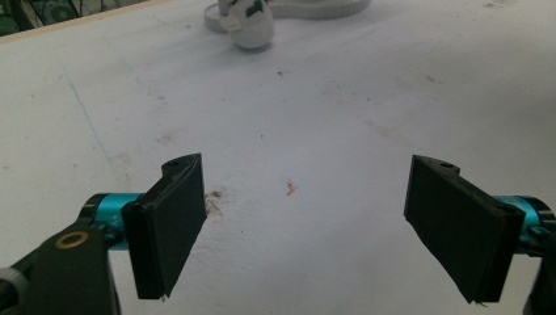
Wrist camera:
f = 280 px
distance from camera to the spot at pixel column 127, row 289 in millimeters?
143 mm
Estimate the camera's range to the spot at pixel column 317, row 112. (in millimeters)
249 mm
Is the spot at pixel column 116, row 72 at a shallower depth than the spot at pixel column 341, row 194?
nope
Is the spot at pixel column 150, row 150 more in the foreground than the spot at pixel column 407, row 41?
yep
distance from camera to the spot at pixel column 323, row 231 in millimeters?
168 mm
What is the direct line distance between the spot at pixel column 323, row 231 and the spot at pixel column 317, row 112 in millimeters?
116 mm
